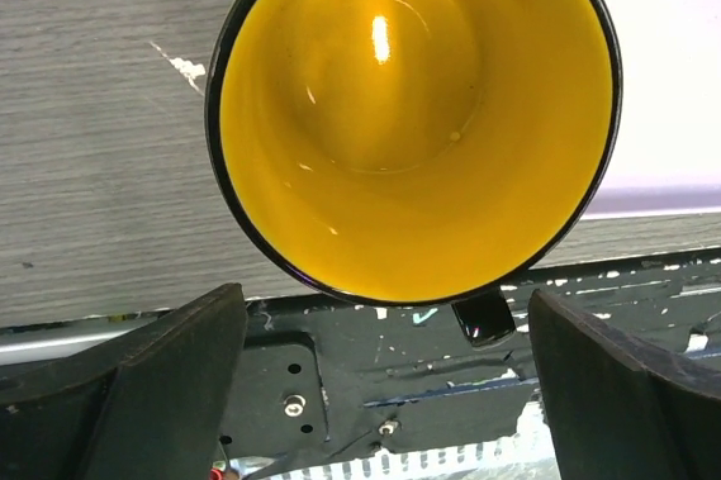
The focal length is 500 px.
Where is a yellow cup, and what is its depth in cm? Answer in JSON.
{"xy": [412, 113], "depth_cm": 17.8}
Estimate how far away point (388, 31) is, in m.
0.165
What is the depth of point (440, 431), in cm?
27.1
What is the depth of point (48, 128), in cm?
17.5
